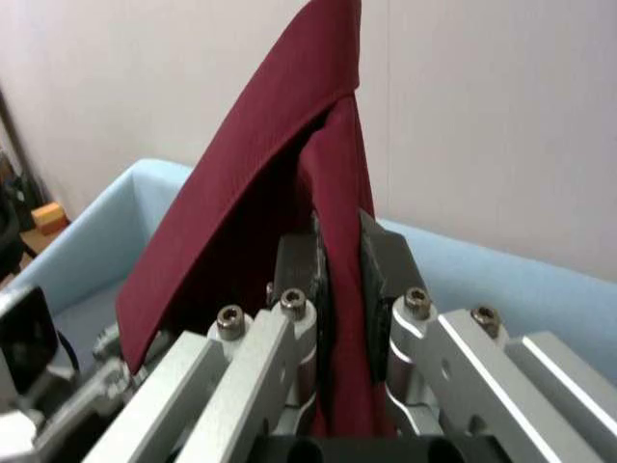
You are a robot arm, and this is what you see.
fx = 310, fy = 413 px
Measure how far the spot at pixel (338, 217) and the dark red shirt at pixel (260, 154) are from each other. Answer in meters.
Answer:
0.040m
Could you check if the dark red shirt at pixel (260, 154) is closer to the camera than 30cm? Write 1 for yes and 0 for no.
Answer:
1
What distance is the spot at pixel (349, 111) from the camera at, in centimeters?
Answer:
12.5cm
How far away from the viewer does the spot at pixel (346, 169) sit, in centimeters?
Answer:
11.9cm
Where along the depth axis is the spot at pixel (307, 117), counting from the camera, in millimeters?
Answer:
126mm
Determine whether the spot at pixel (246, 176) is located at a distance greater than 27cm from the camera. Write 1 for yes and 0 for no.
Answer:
0
